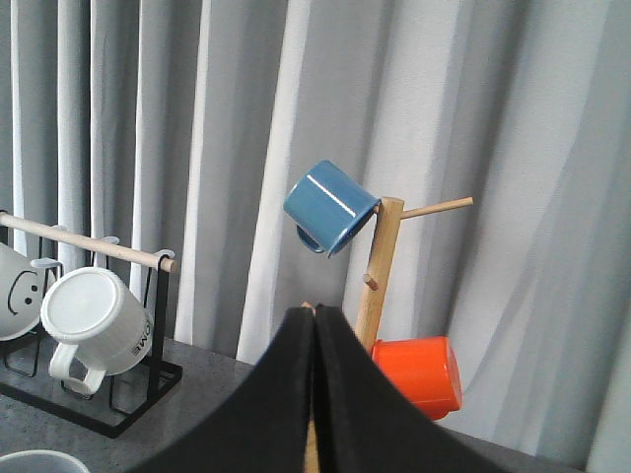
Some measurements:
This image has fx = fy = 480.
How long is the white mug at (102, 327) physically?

0.116 m

